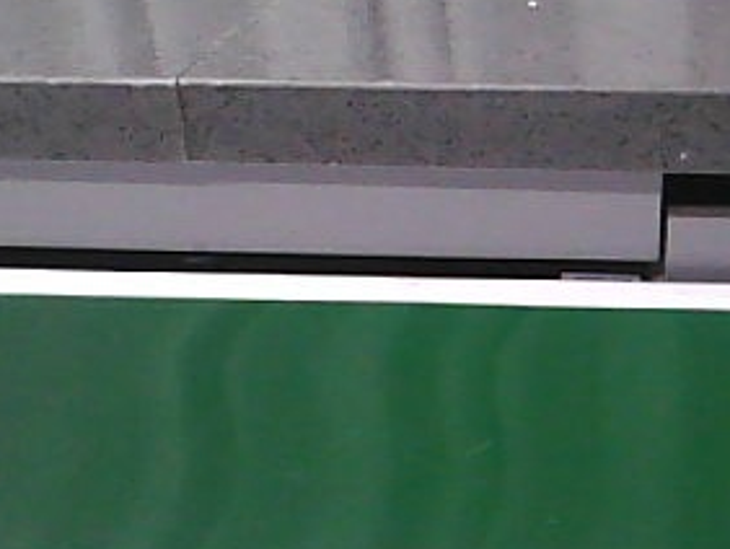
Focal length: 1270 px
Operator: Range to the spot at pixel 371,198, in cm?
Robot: About 61.1 centimeters.
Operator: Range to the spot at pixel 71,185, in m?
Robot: About 0.635 meters.
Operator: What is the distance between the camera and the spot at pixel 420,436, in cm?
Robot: About 35.4 centimeters.
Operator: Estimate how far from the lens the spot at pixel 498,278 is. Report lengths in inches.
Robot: About 24.5 inches.
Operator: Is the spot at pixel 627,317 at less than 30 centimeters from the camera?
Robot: No.
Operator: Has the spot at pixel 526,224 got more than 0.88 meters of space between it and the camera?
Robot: No.
